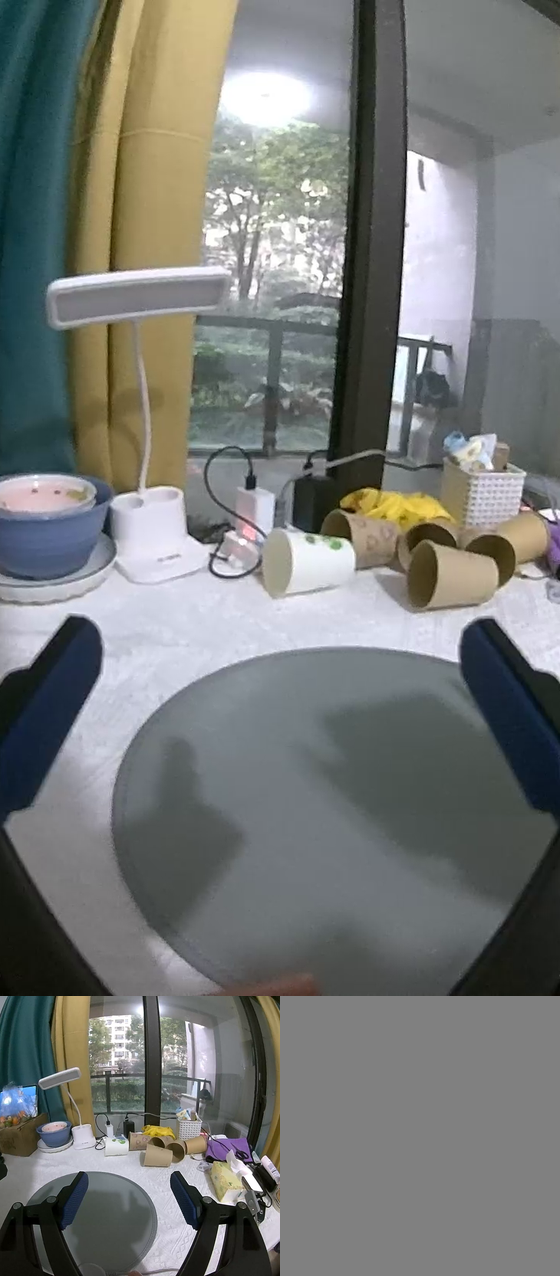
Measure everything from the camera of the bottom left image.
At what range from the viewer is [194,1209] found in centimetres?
6.7

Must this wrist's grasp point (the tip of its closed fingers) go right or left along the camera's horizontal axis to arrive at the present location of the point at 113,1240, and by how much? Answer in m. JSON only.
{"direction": "left", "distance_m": 0.034}

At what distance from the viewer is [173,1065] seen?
1.912 feet

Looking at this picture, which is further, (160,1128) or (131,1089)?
(131,1089)

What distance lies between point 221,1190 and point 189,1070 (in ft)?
1.931

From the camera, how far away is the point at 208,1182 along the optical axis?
0.326 metres

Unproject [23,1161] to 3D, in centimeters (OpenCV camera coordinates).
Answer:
(-44.8, 10.1, 36.2)

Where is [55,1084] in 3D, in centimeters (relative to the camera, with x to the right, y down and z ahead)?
(-27.2, -17.3, 34.6)

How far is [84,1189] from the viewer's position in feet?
0.314

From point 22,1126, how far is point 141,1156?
48.0 cm

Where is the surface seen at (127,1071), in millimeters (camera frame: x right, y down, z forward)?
(-58, -317, 600)

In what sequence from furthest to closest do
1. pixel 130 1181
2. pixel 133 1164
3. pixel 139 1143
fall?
pixel 139 1143
pixel 133 1164
pixel 130 1181

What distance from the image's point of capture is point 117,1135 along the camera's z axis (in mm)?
565

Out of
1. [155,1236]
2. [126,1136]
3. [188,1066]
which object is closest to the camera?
[155,1236]

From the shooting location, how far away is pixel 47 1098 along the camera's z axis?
1.621 ft

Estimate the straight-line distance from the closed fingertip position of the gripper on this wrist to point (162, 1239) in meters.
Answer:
0.172

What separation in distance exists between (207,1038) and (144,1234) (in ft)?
2.924

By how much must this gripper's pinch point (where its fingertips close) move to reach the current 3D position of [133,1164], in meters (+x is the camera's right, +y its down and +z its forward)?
(-0.012, 0.054, 0.299)

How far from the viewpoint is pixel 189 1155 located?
46.9 cm

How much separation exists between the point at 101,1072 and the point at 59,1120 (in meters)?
0.316

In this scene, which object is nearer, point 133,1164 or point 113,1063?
point 133,1164

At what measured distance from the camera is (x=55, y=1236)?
0.039 metres

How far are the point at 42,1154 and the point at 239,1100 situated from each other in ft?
3.867

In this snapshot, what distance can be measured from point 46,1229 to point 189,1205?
8.4 centimetres

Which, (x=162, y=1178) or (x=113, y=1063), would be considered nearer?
(x=162, y=1178)

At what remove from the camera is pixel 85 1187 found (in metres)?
0.100

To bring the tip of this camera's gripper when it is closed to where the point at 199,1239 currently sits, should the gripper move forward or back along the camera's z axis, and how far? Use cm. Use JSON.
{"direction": "back", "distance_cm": 8.6}
